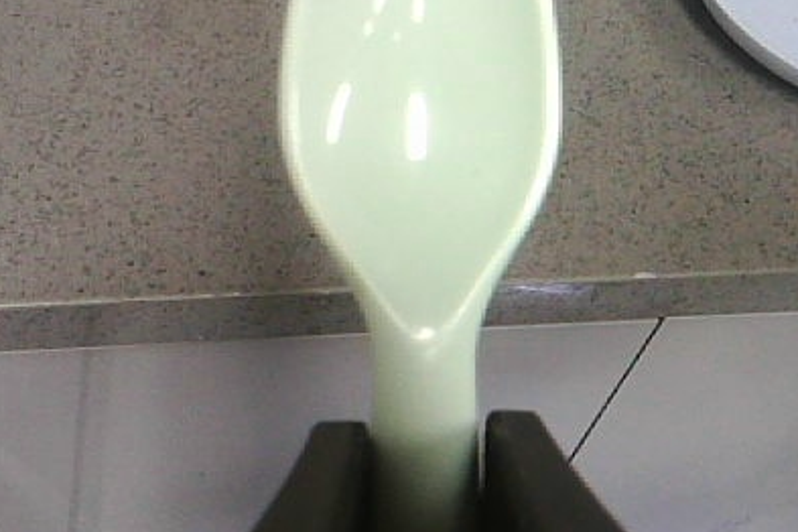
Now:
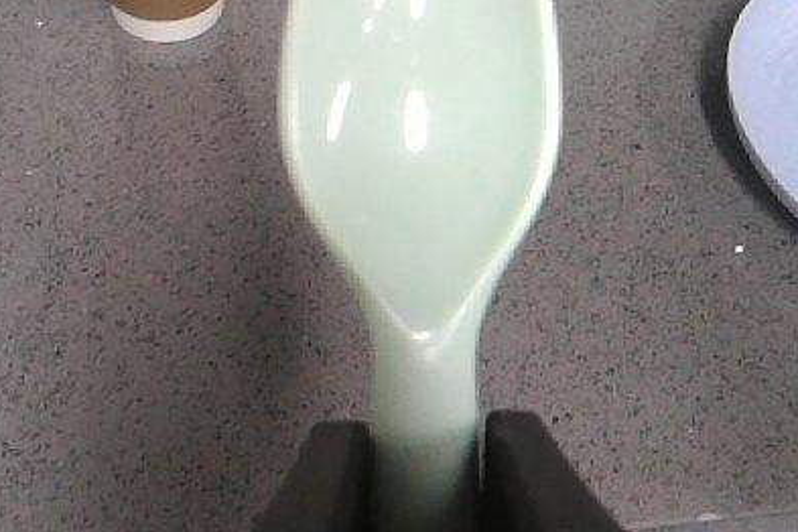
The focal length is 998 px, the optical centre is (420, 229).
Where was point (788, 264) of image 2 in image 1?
[731, 87]
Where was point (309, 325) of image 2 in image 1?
hidden
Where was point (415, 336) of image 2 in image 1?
moved
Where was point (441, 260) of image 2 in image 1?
moved
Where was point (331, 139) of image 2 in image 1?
moved
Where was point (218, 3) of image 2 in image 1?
out of view
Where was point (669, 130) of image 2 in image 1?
out of view
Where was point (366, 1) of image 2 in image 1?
moved
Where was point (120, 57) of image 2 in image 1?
out of view
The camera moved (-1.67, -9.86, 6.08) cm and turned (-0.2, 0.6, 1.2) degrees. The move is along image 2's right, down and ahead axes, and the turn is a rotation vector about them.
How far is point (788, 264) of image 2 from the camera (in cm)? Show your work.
Same point in image 1: (731, 87)
Lens distortion: small
Corrected for the turn = (731, 87) rotated by (0.2, -0.6, -1.2) degrees = (717, 78)
Parallax in y = 78 - 264 = -186 px
Pixels from centre = 78 - 229 = -151 px
Depth = (focal length * move down - pixels from centre * move ahead) / parallax = (998 * (-9.86) - (-151) * 6.08) / (-186) = (-9840.28 - (-918.08)) / (-186) = -8922.2 / (-186) = 48.0 cm
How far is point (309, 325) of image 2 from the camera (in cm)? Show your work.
Same point in image 1: hidden, so can't triangulate
Depth by eye ≈ 43.5 cm
